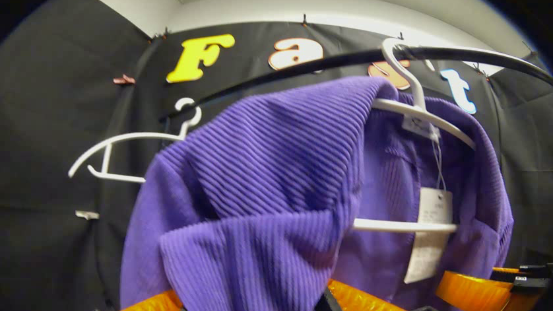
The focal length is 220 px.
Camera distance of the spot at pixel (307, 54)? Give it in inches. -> The estimated depth of the spot at pixel (307, 54) from the camera is 32.4 inches.
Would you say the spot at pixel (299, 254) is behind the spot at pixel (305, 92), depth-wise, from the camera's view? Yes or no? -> no
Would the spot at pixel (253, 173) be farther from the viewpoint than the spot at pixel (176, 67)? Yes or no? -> no
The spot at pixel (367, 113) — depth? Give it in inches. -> In camera coordinates, the spot at pixel (367, 113) has a depth of 4.4 inches.
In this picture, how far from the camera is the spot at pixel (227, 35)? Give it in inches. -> As far as I can tell, the spot at pixel (227, 35) is 35.5 inches from the camera.
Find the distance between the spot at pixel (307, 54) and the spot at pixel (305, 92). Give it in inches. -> Straight-line distance, the spot at pixel (307, 54) to the spot at pixel (305, 92): 33.2 inches.
